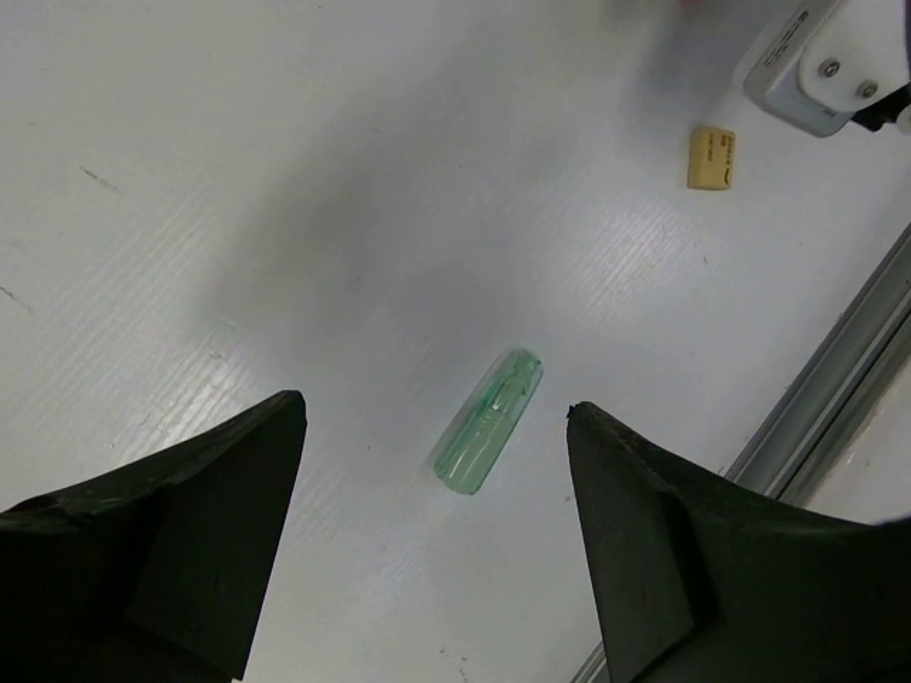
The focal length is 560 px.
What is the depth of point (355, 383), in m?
0.290
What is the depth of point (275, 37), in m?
0.260
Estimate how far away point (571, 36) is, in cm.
29.7
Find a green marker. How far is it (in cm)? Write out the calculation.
Location: (488, 421)
Edges: (445, 485), (530, 350)
Size in pixels = sqrt((530 - 445)^2 + (485 - 350)^2) = 160 px
True size ≈ 8.7 cm
Depth = focal length * true size / size in pixels = 560 * 8.7 / 160 = 30.4 cm
